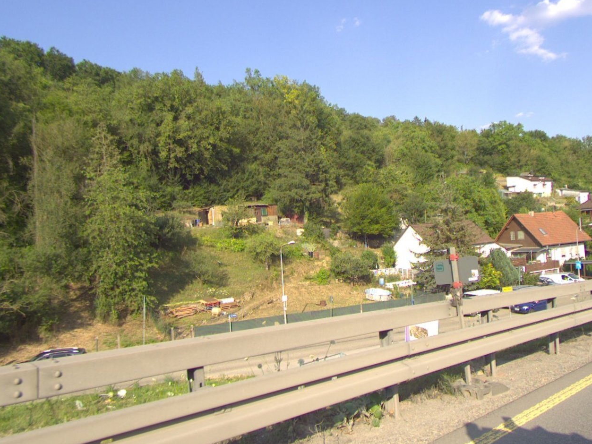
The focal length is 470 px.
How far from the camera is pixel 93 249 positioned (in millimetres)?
35779

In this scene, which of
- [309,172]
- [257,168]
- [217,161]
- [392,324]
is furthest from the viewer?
[257,168]

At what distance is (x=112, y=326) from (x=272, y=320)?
12.6m

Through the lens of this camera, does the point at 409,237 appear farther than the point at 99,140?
Yes

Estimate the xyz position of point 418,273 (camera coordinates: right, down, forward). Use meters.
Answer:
(13.22, 5.41, 51.04)

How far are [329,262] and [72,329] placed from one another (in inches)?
1282

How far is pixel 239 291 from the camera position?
45.7 meters

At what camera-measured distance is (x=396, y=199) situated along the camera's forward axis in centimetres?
7908

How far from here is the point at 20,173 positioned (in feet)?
146

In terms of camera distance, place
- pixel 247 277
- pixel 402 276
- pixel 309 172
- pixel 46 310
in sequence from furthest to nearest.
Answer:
pixel 309 172 > pixel 402 276 > pixel 247 277 > pixel 46 310

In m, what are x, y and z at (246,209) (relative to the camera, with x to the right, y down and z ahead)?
(-6.27, -1.47, 59.34)

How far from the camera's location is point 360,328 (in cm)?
3868

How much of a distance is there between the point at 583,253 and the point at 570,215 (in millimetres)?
8599

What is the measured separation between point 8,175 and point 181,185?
2785 cm

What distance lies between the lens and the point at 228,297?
43365 mm

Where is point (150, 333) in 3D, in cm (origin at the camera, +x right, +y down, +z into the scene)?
(-1108, 815, 3509)

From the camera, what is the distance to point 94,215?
117 feet

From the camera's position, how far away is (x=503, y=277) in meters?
48.5

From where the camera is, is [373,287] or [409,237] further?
[409,237]

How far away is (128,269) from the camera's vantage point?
36520 millimetres

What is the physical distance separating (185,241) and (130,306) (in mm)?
17254

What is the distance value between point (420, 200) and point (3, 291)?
5894 cm

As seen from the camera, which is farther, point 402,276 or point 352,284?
point 402,276
